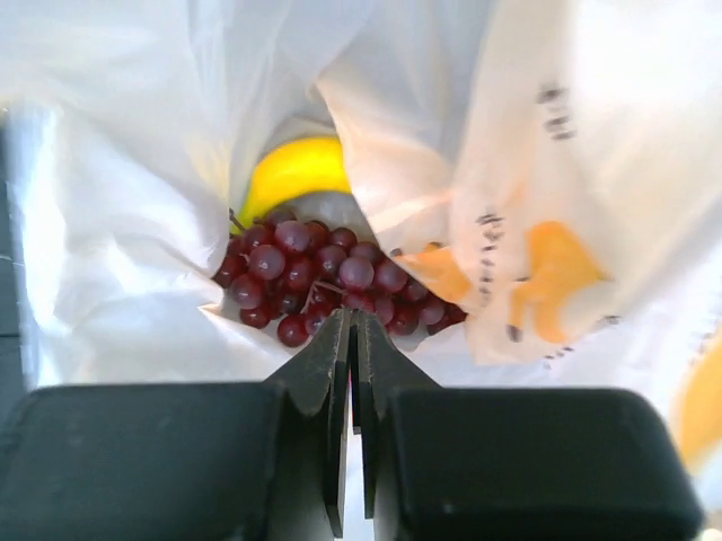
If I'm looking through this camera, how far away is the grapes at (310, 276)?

11.1 inches.

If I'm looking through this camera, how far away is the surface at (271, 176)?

11.7 inches.

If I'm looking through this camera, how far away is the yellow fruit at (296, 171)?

11.7 inches.

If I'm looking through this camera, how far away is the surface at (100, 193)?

10.8 inches.

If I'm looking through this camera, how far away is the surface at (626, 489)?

1.2 inches.

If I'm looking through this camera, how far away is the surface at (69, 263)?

10.7 inches.

